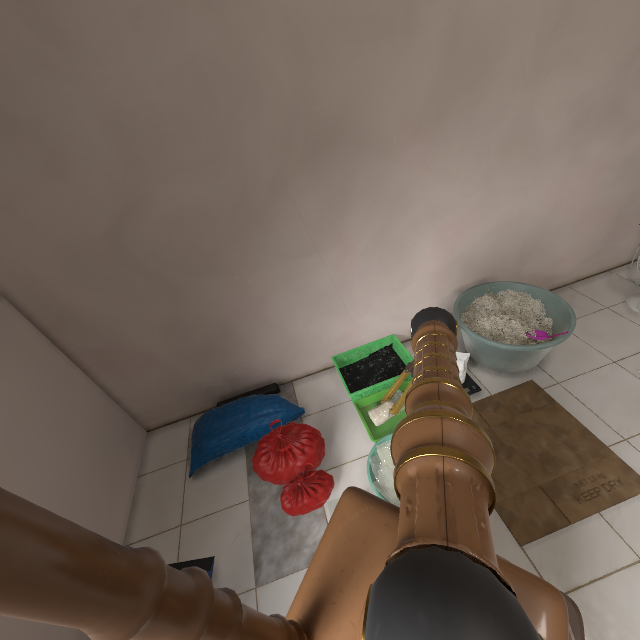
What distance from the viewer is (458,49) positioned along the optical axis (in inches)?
40.55

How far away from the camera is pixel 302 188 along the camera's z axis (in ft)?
3.804

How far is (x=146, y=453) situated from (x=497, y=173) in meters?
2.170

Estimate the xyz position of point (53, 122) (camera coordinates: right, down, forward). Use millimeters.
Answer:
(-770, -570, 878)

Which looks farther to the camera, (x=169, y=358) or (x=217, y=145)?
(x=169, y=358)

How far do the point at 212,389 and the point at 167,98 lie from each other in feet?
4.175

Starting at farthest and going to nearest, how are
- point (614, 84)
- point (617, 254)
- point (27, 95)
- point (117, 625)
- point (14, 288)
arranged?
1. point (617, 254)
2. point (614, 84)
3. point (14, 288)
4. point (27, 95)
5. point (117, 625)

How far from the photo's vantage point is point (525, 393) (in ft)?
4.621

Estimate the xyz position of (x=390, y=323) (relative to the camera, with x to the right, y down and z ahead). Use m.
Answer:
(0.393, 0.020, 1.695)

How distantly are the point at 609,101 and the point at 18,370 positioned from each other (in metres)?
2.537

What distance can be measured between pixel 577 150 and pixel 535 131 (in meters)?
0.282

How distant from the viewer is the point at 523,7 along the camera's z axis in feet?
3.310

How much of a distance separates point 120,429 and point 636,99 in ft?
9.089

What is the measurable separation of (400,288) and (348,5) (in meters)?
1.071

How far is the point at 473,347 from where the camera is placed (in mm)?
1528

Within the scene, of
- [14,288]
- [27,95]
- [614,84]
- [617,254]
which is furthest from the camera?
[617,254]

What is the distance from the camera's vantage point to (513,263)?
1673 millimetres

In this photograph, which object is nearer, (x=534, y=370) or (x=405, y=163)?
(x=405, y=163)

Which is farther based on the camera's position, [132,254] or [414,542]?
[132,254]

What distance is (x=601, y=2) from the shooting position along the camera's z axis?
105.9cm

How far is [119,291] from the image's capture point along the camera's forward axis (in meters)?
1.206

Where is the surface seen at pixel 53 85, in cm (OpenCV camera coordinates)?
(-73.2, -64.4, 83.5)

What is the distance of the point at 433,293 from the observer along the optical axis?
164.8 cm
